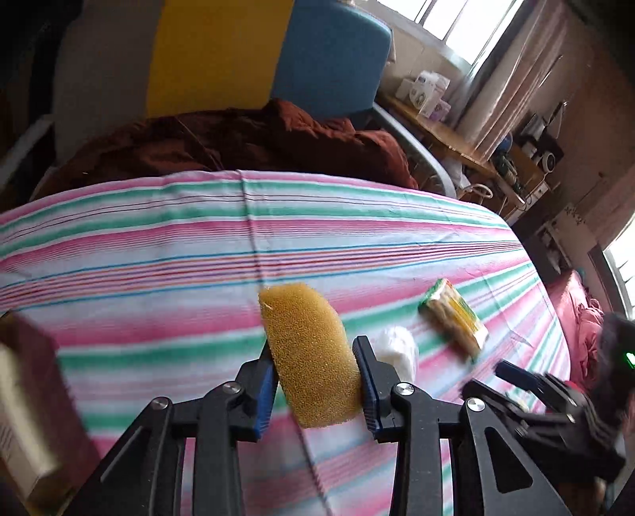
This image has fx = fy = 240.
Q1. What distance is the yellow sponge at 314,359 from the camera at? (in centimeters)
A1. 9.3 centimeters

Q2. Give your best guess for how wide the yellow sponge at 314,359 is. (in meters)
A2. 0.031 meters

